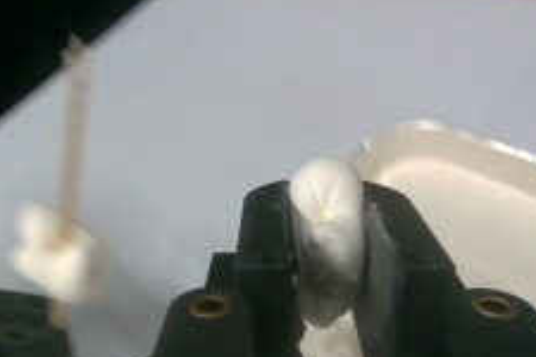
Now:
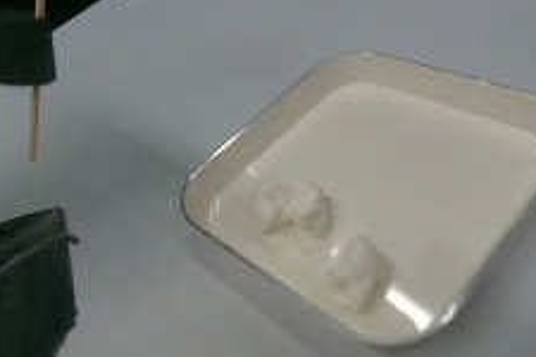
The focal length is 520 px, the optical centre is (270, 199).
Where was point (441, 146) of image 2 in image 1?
out of view
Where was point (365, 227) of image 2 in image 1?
out of view
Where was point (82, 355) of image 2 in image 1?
out of view
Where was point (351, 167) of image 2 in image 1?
hidden
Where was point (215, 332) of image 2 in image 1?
out of view
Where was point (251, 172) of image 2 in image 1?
hidden
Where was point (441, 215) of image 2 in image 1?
out of view
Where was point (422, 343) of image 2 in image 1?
out of view
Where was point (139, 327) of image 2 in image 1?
out of view
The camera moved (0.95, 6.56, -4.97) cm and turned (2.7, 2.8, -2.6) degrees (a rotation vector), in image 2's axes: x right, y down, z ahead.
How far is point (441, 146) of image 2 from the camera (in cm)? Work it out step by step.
In image 1: out of view, so can't triangulate
Depth by eye ≈ 26.3 cm
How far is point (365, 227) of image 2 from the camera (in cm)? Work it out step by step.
In image 1: out of view, so can't triangulate
Depth by eye ≈ 24.2 cm
